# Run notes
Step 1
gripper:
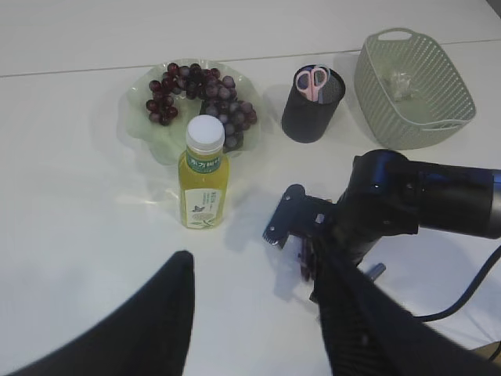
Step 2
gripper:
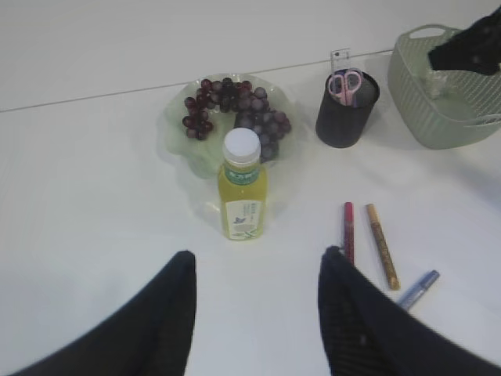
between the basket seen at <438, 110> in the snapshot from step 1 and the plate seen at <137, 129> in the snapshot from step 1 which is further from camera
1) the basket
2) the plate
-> 1
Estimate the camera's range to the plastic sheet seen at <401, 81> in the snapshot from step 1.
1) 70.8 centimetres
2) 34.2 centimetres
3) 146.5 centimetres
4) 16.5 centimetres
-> 1
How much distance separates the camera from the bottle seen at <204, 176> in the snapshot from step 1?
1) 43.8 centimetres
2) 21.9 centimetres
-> 1
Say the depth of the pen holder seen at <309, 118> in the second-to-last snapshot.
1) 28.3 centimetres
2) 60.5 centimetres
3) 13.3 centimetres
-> 2
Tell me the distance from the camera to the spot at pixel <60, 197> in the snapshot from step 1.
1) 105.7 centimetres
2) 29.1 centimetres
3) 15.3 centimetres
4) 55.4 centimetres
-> 4
